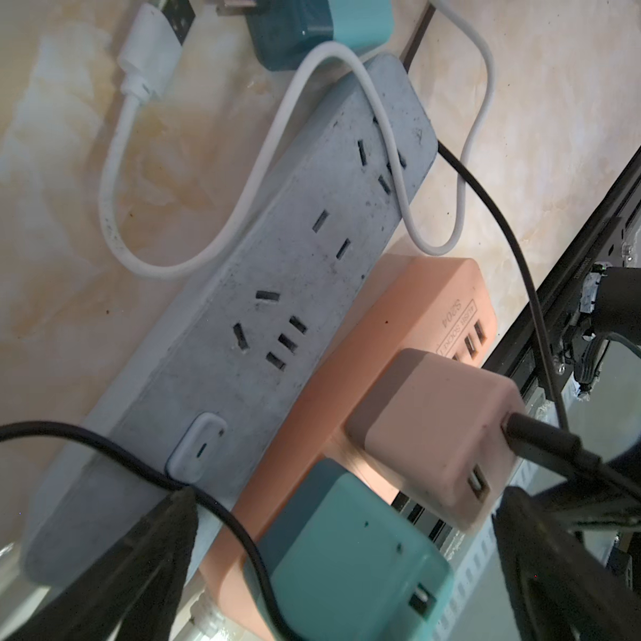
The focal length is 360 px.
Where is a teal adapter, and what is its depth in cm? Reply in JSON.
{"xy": [289, 25], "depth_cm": 10.8}
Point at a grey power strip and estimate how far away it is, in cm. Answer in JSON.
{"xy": [228, 357], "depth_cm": 9.8}
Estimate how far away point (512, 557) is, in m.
0.09
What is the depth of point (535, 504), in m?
0.08
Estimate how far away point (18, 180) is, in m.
0.09
